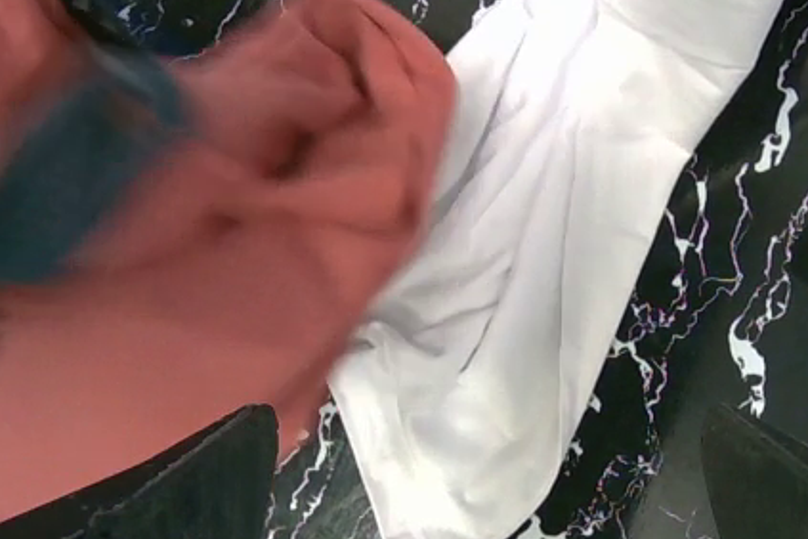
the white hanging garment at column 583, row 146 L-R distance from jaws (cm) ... 5 to the right
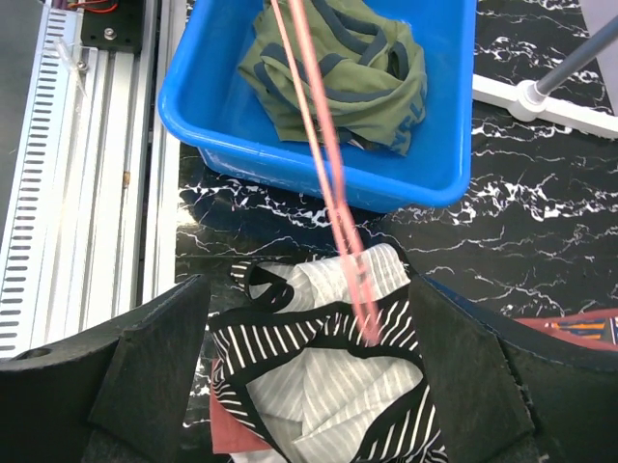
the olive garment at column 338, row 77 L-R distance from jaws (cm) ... 3 to the right
